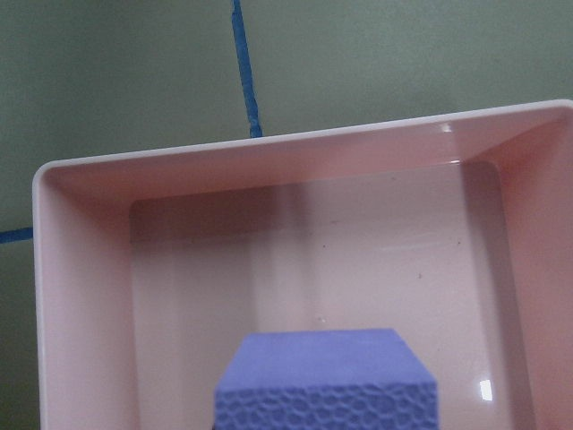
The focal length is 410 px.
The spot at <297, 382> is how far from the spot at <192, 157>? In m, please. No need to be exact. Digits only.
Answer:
0.17
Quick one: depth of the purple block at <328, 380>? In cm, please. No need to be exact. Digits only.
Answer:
13
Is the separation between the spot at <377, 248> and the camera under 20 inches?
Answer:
Yes.
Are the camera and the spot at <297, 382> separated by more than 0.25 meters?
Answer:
No.
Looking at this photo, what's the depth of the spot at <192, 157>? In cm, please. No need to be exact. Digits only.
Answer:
26
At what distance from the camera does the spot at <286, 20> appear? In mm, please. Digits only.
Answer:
358
